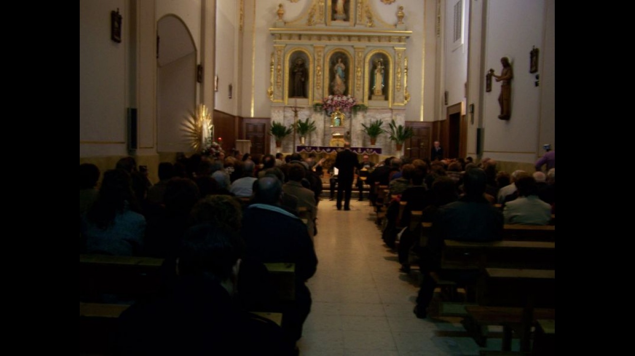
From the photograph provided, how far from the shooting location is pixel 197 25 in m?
13.5

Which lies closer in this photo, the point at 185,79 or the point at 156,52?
the point at 156,52

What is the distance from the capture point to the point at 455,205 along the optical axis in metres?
4.38

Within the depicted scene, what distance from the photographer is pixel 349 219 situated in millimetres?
10453

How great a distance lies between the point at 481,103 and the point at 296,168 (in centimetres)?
768

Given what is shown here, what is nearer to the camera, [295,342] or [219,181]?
[295,342]

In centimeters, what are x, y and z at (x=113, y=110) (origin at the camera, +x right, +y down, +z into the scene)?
(-309, -102, 880)

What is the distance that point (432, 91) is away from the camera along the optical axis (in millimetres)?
19562

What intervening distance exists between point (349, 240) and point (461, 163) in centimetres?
348

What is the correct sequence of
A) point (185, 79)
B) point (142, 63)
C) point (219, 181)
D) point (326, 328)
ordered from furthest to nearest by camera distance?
point (185, 79), point (142, 63), point (219, 181), point (326, 328)

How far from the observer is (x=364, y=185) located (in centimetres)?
1500

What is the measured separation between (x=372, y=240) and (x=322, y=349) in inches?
173

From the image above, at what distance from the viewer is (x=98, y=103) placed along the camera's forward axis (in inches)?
325

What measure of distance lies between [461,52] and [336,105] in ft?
14.5

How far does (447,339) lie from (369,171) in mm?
8820

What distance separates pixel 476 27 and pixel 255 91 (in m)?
8.39

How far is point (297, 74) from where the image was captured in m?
19.4

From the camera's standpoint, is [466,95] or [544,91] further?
[466,95]

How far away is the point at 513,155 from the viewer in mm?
11312

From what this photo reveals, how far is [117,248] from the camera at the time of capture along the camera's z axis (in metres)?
3.63

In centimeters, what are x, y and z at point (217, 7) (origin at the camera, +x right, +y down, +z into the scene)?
(-269, -458, 1556)

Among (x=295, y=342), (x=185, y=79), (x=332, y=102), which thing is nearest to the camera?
(x=295, y=342)

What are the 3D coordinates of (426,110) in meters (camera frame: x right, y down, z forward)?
(3.70, -2.27, 19.70)
